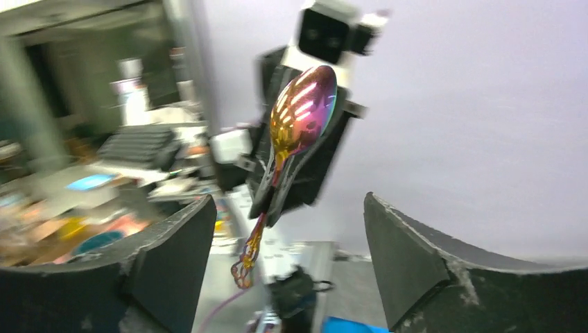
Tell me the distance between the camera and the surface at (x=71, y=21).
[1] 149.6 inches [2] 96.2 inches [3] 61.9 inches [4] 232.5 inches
1
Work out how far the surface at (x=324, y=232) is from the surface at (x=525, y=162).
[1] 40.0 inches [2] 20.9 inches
2
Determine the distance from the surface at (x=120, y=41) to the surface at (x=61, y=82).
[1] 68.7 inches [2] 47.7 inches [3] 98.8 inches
2
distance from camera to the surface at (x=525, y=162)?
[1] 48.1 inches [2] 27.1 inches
2
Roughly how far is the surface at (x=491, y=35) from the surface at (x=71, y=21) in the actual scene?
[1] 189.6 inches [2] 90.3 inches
1
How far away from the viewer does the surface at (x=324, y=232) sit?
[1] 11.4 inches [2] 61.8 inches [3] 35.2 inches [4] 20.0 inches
3
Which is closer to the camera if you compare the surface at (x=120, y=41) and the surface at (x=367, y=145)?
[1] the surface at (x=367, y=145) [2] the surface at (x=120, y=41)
1
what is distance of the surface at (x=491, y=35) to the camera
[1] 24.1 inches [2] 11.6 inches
1
